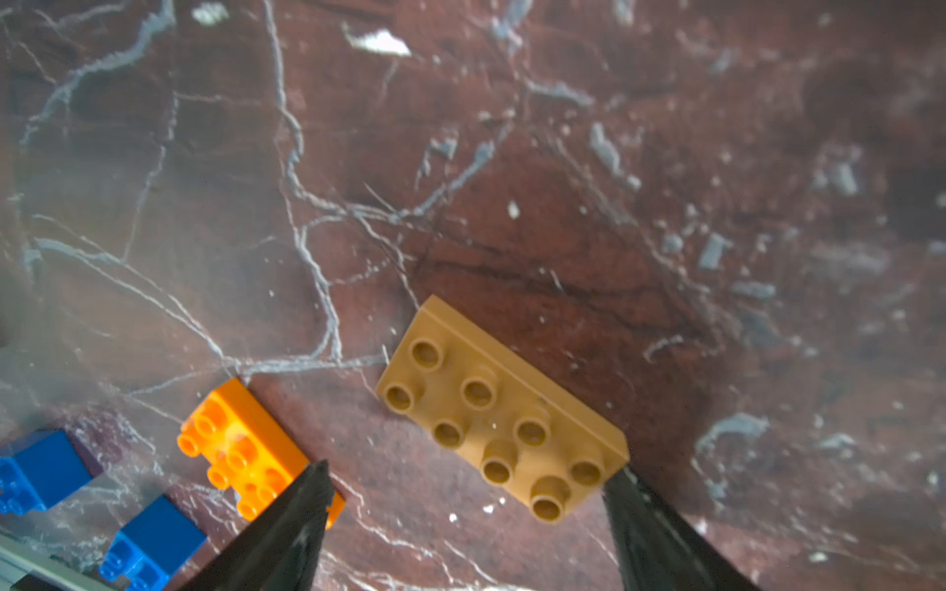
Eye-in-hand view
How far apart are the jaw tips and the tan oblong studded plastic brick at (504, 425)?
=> About 21 mm from the tan oblong studded plastic brick at (504, 425).
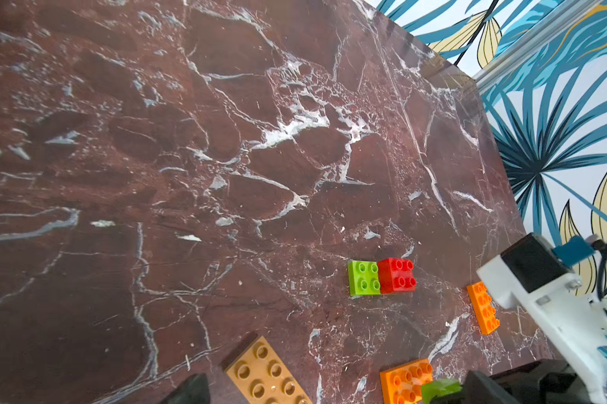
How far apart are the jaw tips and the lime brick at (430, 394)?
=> About 167 mm from the lime brick at (430, 394).
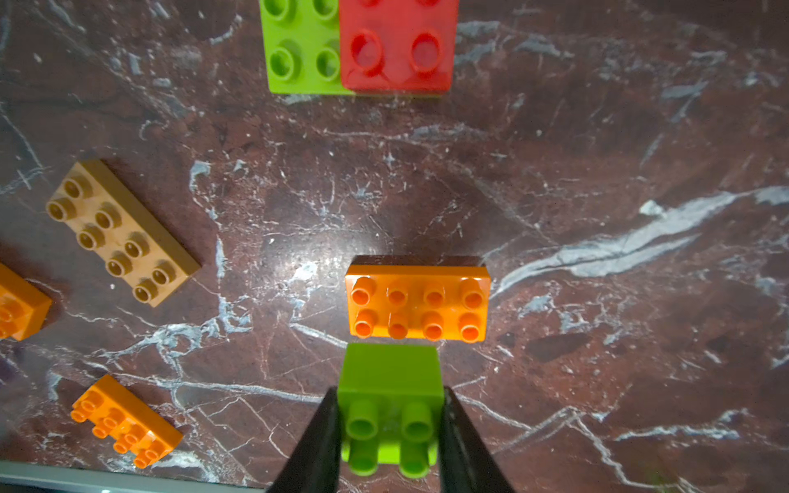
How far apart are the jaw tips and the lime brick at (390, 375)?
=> About 14 mm from the lime brick at (390, 375).
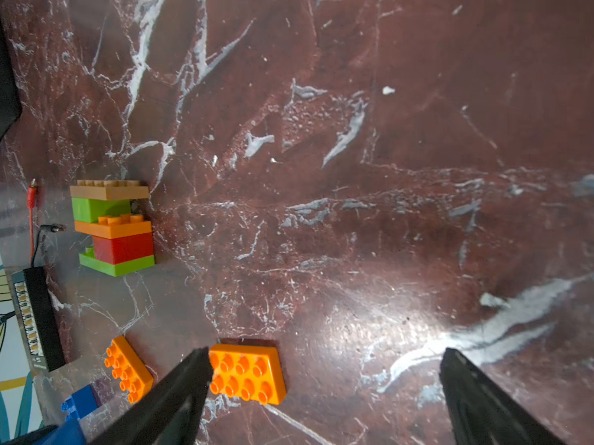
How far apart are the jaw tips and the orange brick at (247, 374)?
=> About 109 mm from the orange brick at (247, 374).
